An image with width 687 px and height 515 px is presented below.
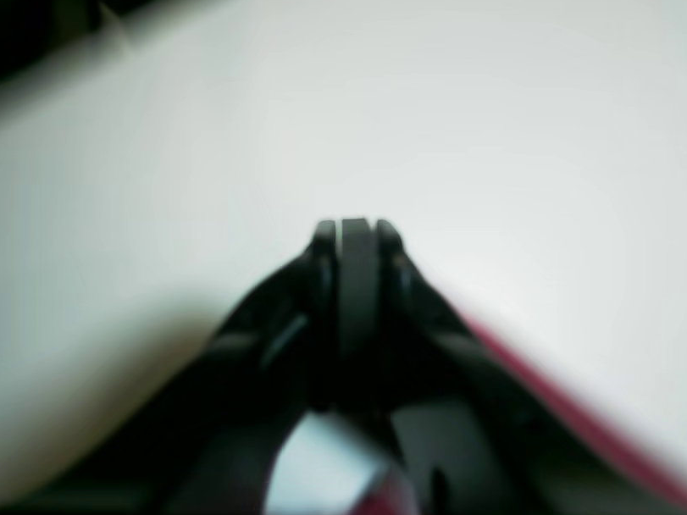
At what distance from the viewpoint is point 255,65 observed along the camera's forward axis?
0.215 meters

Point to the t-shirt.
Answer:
(591, 426)

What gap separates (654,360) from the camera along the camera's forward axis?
7.93 inches

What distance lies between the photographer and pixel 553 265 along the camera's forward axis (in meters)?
0.210

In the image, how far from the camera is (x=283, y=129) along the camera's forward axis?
0.670 feet

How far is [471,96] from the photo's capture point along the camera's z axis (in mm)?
241

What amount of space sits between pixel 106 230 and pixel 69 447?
7.4 centimetres

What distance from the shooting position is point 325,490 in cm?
14.9

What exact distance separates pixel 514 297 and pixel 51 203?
0.608ft

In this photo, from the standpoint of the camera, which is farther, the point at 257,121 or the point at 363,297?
the point at 257,121

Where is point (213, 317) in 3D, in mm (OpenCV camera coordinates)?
(-46, 21, 163)

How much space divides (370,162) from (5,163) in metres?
0.141

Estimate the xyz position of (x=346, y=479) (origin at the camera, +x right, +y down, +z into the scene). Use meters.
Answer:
(0.001, 0.075, 0.152)

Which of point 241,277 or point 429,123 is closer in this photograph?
point 241,277

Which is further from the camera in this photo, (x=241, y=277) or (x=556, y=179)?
(x=556, y=179)

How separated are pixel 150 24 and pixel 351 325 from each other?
0.602ft

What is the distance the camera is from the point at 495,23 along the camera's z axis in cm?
26.9

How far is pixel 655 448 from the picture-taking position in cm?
18.3

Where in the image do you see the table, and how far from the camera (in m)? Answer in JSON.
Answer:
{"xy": [557, 138], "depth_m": 0.244}
